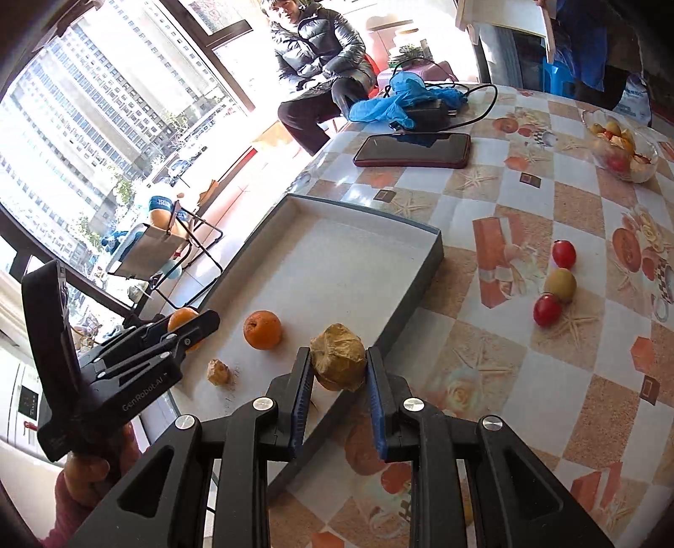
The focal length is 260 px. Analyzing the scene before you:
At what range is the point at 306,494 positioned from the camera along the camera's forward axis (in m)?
0.16

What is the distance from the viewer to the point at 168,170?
1.69m

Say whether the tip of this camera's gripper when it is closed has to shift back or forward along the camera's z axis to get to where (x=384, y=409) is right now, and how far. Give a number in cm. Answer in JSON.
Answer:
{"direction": "back", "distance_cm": 5.6}

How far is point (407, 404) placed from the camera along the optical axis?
0.07 meters

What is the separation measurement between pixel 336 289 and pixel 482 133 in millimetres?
297

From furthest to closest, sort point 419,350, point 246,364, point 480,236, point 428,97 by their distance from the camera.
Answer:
point 428,97 → point 246,364 → point 480,236 → point 419,350

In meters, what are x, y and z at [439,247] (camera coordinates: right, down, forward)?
(0.081, -0.033, 0.200)

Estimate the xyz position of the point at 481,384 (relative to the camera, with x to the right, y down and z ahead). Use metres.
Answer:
(0.101, 0.068, 0.156)

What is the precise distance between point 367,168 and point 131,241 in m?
1.13

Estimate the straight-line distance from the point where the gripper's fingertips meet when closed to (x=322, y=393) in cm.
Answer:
9.1

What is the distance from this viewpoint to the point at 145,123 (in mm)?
1401

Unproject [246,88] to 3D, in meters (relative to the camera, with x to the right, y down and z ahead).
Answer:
(-0.713, -1.526, 1.452)

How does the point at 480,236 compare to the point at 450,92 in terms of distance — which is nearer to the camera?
the point at 480,236

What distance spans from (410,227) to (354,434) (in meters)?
0.18

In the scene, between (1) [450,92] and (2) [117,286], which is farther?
(2) [117,286]

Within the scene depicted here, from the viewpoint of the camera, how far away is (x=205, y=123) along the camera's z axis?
1669mm

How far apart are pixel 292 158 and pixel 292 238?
165.8cm

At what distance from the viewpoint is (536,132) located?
9.31 inches

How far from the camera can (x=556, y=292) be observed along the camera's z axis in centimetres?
14.3

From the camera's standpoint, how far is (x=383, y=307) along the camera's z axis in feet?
0.72

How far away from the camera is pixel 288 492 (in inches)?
6.67

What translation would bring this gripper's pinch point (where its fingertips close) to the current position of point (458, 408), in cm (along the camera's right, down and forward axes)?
(8.3, 4.8, 2.6)

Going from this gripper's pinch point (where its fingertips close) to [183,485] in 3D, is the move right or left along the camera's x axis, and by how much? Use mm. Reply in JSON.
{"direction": "left", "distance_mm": 37}

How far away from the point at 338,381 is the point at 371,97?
140.8 centimetres

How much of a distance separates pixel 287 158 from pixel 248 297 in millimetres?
1694

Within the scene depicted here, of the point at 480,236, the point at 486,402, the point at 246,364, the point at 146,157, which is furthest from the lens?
the point at 146,157

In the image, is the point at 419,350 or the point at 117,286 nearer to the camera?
the point at 419,350
